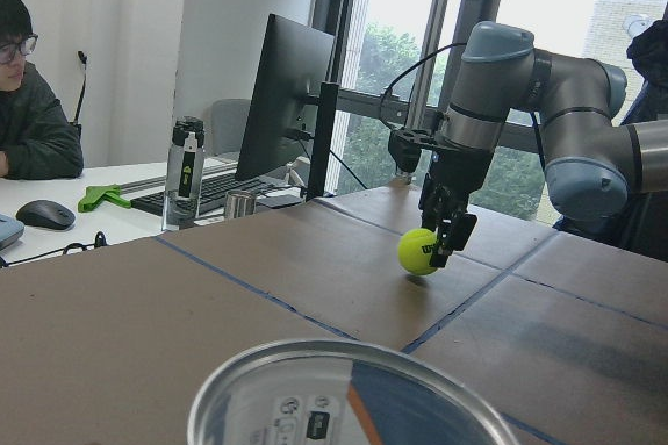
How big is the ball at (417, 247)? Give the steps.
Real span ≈ 6.7 cm
Edges: (417, 228), (417, 274)
Span in the image = 274 - 228 = 46 px
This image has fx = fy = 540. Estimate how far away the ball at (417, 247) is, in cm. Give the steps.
Distance from the camera = focal length · real span / span in the image = 540 · 6.7 / 46 = 78.7 cm
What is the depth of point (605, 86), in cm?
63.3
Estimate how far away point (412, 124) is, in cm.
132.5
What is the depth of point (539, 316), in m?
0.72
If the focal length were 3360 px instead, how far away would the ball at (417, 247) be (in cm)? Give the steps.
Distance from the camera = focal length · real span / span in the image = 3360 · 6.7 / 46 = 489.4 cm
